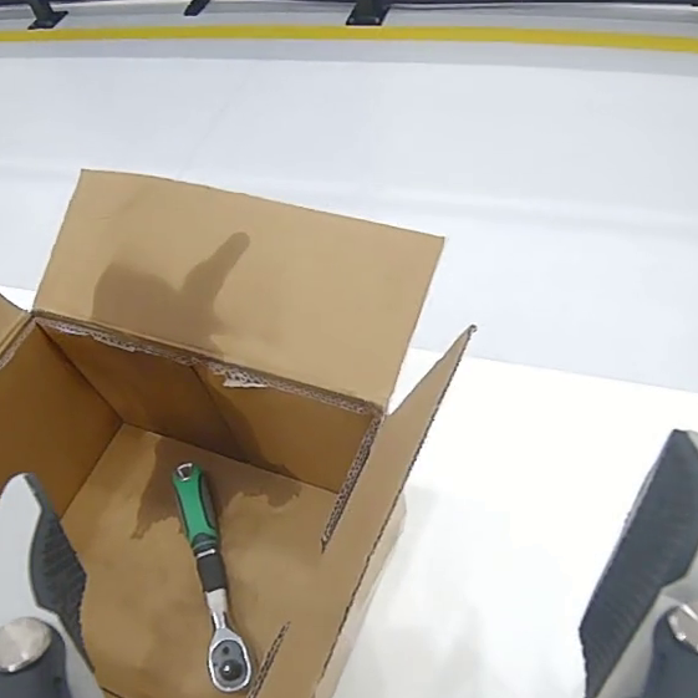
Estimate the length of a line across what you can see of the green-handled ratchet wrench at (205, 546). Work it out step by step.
Physical size ~ 19.0 cm
Endpoints: (189, 463), (235, 691)
Apparent size = sqrt((235 - 189)**2 + (691 - 463)**2) = 233 px
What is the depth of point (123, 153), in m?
1.846
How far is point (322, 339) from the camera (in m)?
0.381
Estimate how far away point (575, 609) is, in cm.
45.8
